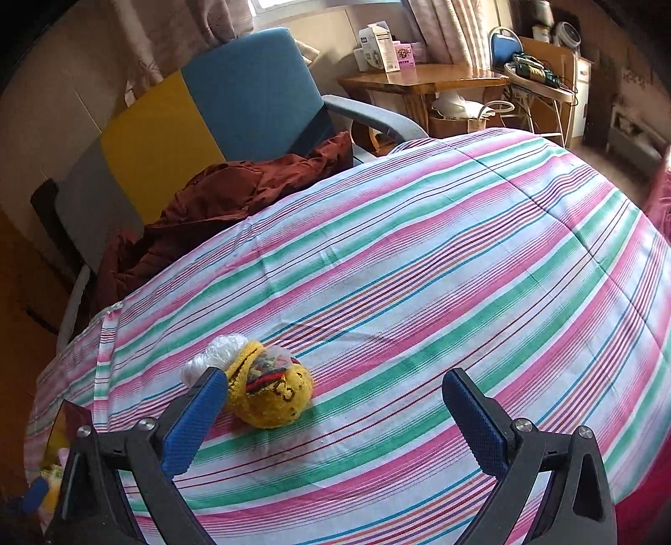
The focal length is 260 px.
real distance the point at x=115, y=341 to the point at x=396, y=369: 0.407 m
point-to-point distance the point at x=262, y=217–the point at x=506, y=385: 0.338 m
yellow knitted pouch position in the image: x=273, y=394
